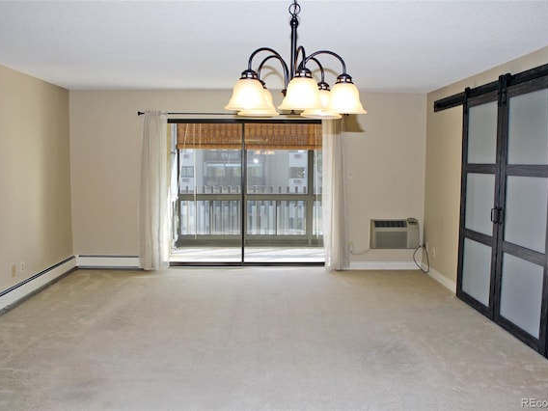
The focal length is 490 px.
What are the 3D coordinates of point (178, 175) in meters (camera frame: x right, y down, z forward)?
(-1.49, -0.48, 7.67)

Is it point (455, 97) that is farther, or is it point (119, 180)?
point (119, 180)

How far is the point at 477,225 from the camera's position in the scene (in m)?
4.79

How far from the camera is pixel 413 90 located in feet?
19.9

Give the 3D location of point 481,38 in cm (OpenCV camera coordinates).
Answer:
(148, -119, 348)

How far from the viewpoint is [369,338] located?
3993 mm

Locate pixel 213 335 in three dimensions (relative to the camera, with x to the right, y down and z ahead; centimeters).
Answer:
(-50, 107, 404)

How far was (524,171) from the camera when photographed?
390cm

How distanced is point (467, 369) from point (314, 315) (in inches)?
60.4

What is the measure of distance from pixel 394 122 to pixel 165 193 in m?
3.13

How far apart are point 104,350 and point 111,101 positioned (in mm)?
3667

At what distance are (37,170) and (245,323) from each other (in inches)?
117

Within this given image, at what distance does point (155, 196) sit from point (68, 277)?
4.68 feet

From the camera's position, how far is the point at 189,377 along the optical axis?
3.27 meters

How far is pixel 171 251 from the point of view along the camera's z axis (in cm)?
730

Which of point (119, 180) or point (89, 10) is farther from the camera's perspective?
point (119, 180)

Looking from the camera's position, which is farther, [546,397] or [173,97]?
[173,97]

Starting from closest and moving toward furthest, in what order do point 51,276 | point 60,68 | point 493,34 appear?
1. point 493,34
2. point 60,68
3. point 51,276

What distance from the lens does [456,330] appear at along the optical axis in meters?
4.18

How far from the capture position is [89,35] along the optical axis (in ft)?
11.4

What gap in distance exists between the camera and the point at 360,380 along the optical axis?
3.24 meters

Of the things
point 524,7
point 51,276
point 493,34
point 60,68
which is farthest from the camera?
point 51,276

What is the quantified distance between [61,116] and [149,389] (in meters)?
4.15
